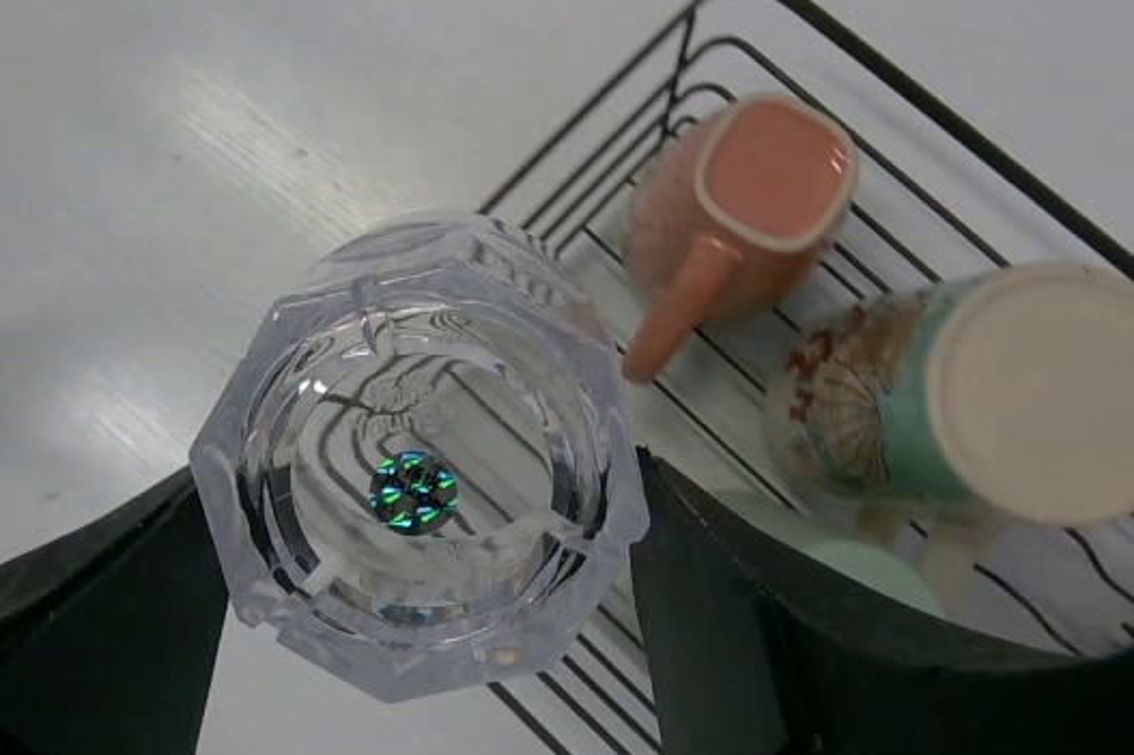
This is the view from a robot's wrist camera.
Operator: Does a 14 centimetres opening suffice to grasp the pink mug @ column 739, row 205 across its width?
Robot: yes
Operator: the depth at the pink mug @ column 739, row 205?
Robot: approx. 27.9 centimetres
